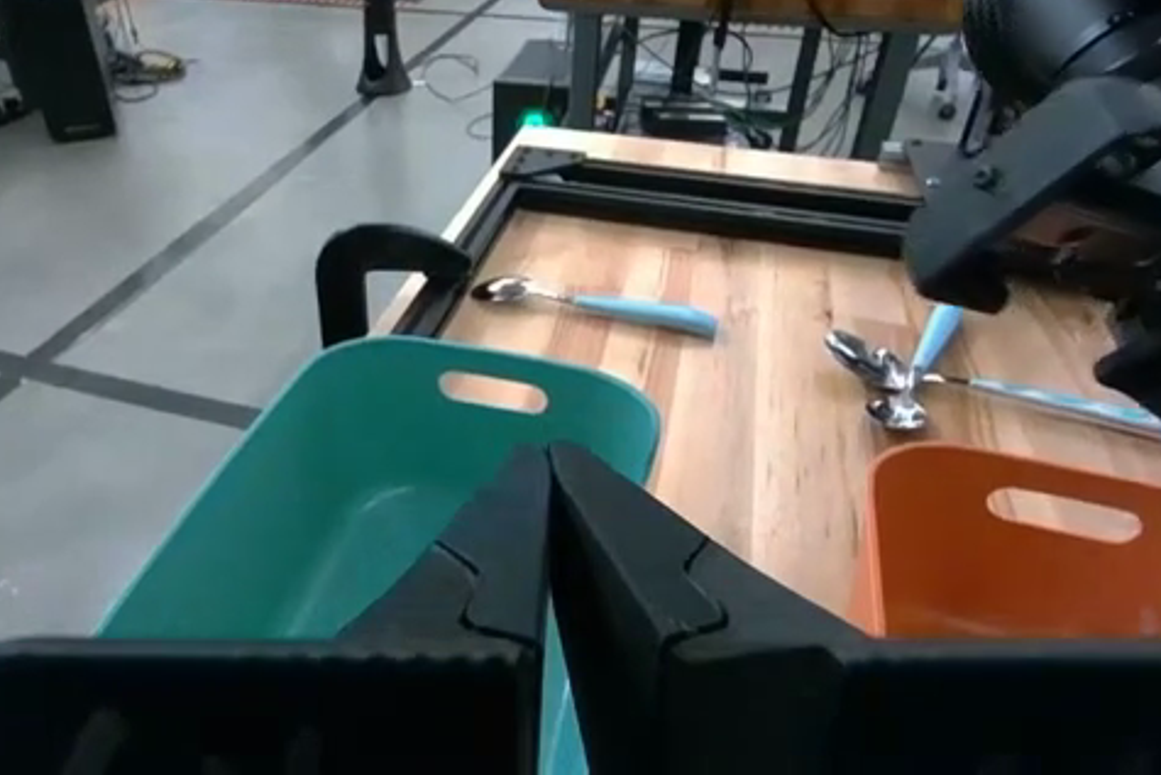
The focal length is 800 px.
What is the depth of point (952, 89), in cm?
334.6
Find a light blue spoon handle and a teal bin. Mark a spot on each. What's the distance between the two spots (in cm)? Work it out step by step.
Light blue spoon handle: pixel (661, 314), depth ≈ 48.5 cm
Teal bin: pixel (345, 480), depth ≈ 34.9 cm
Offset in the image plane ≈ 18.7 cm
Depth offset = 48.5 - 34.9 = 13.6 cm
Straight-line distance = √(offset in the image plane² + depth offset²) = √(18.7² + 13.6²) = 23.1 cm
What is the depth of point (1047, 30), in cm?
23.1
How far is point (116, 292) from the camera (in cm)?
211.8
